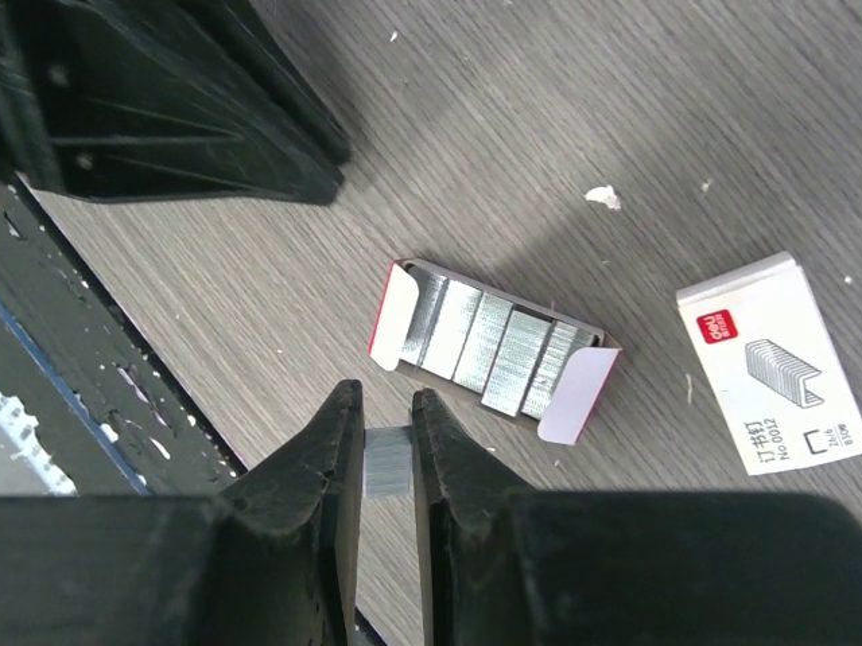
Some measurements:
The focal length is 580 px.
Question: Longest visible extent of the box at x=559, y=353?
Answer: 7.5 cm

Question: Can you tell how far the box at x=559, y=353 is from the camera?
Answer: 18.0 cm

